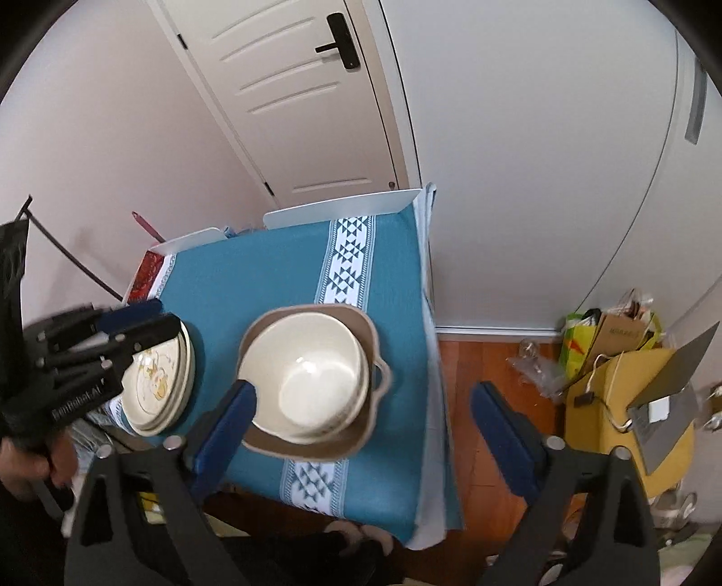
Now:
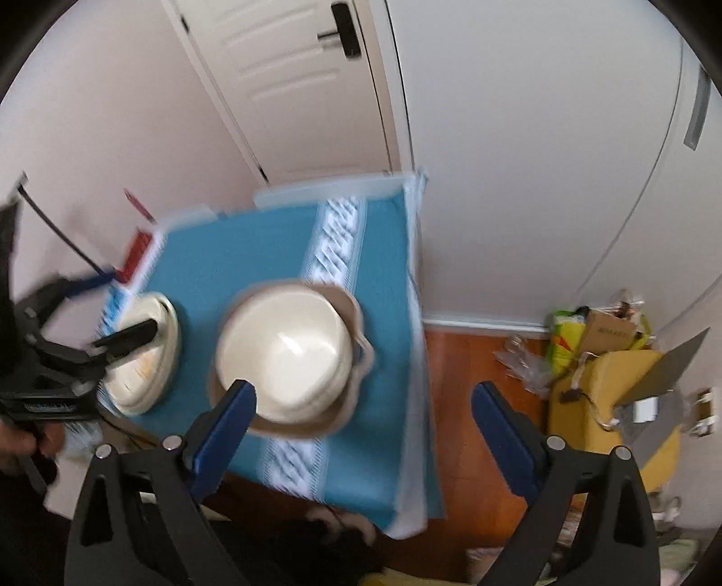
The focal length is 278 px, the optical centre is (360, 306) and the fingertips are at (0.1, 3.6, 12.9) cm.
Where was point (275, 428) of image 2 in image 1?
[296, 449]
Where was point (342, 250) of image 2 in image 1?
[355, 269]
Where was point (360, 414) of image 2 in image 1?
[379, 433]
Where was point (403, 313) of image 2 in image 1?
[418, 331]
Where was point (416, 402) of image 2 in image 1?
[435, 417]
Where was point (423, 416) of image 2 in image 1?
[442, 429]
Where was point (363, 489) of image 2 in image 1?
[383, 504]
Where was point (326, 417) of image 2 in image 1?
[345, 437]
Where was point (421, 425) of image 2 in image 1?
[440, 438]
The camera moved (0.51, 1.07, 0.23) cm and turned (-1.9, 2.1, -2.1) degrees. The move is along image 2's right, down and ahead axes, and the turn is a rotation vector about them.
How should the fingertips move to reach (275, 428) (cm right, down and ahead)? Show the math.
Same point in image 1: (296, 449)
Lens distortion: too large to triangulate
Depth ≈ 20.6 cm
Right of the camera ≈ -7.0 cm
Down from the camera ≈ 10.0 cm
From the fingertips = (right, down, depth) - fingertips = (-7.0, 10.0, 20.6) - (0.1, 3.6, 12.9) = (-7.1, 6.4, 7.7) cm
Would closing now pinch that exact spot? no
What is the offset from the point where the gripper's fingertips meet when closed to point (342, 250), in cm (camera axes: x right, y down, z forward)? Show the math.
Same point in image 1: (355, 269)
Lens distortion: small
With the camera's turn undone = (355, 269) rotated by (1.9, -2.1, 2.1) degrees = (346, 259)
Parallax in y = 259 - 250 = 9 px, too small to triangulate
Depth ≈ 35.7 cm
Right of the camera = (x - centre x) · depth / focal length = (342 - 360) · 35.7 / 278 = -2.3 cm
Down from the camera = (y - centre y) · depth / focal length = (250 - 306) · 35.7 / 278 = -7.2 cm
From the fingertips = (right, down, depth) - fingertips = (-2.3, -7.2, 35.7) - (0.1, 3.6, 12.9) = (-2.4, -10.8, 22.8) cm
Would closing now pinch that exact spot? no
